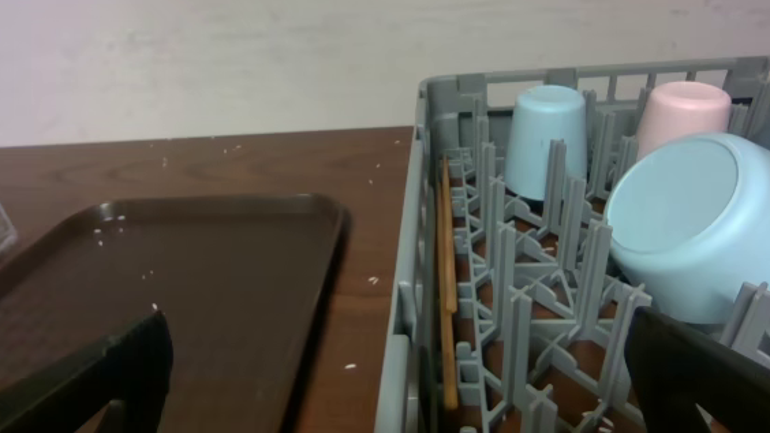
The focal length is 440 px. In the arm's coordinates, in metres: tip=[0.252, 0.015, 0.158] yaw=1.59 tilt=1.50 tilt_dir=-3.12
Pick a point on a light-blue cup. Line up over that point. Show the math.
Light-blue cup: pixel (549, 118)
Spot straight below the gripper: below the picture
Error right in the picture ≈ 0.112 m
Error up in the picture ≈ 0.273 m
Picture right, in the arm's axes = (cos(yaw), sin(yaw)) = (cos(1.59), sin(1.59)) = (-0.019, 1.000)
Picture up, in the arm's axes = (-sin(yaw), cos(yaw)) = (-1.000, -0.019)
Move = error right * picture right + error up * picture up = 0.112 * (-0.019, 1.000) + 0.273 * (-1.000, -0.019) = (-0.275, 0.107) m
New position = tip + move = (0.252, 0.015) + (-0.275, 0.107) = (-0.023, 0.122) m
Distance to move = sqrt((-0.275)^2 + 0.107^2) = 0.295 m
Lined up before the move (within 0.02 m)? 0.295 >= 0.02, so no
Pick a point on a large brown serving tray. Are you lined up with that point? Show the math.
Large brown serving tray: pixel (219, 260)
Spot straight below the gripper: below the picture
Error right in the picture ≈ -0.182 m
Error up in the picture ≈ 0.247 m
Picture right, in the arm's axes = (cos(yaw), sin(yaw)) = (cos(1.59), sin(1.59)) = (-0.019, 1.000)
Picture up, in the arm's axes = (-sin(yaw), cos(yaw)) = (-1.000, -0.019)
Move = error right * picture right + error up * picture up = -0.182 * (-0.019, 1.000) + 0.247 * (-1.000, -0.019) = (-0.244, -0.187) m
New position = tip + move = (0.252, 0.015) + (-0.244, -0.187) = (0.008, -0.172) m
Distance to move = sqrt((-0.244)^2 + (-0.187)^2) = 0.307 m
Lined up (within 0.02 m)? 0.307 >= 0.02, so no
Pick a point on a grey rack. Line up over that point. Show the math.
Grey rack: pixel (462, 130)
Spot straight below the gripper: below the picture
Error right in the picture ≈ 0.054 m
Error up in the picture ≈ 0.402 m
Picture right, in the arm's axes = (cos(yaw), sin(yaw)) = (cos(1.59), sin(1.59)) = (-0.019, 1.000)
Picture up, in the arm's axes = (-sin(yaw), cos(yaw)) = (-1.000, -0.019)
Move = error right * picture right + error up * picture up = 0.054 * (-0.019, 1.000) + 0.402 * (-1.000, -0.019) = (-0.403, 0.046) m
New position = tip + move = (0.252, 0.015) + (-0.403, 0.046) = (-0.151, 0.061) m
Distance to move = sqrt((-0.403)^2 + 0.046^2) = 0.406 m
Lined up before the move (within 0.02 m)? 0.406 >= 0.02, so no
